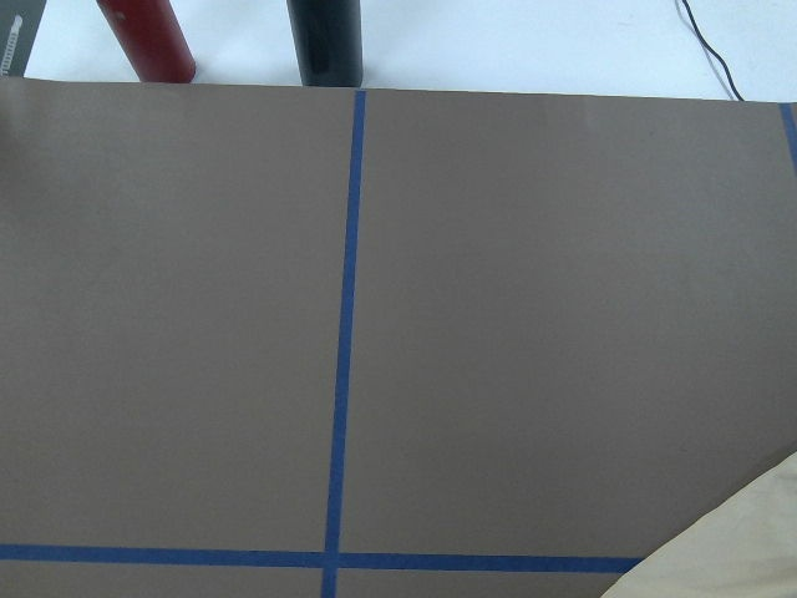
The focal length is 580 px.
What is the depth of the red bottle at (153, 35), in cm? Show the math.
Physical size ~ 6.1 cm
Opposite edges: (125, 51), (177, 22)
Apparent size = sqrt((177 - 125)**2 + (51 - 22)**2) = 60 px
Depth = focal length * physical size / apparent size = 580 * 6.1 / 60 = 59.0 cm
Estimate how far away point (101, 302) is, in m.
0.455
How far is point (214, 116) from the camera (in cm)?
51.7
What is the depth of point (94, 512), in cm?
40.3
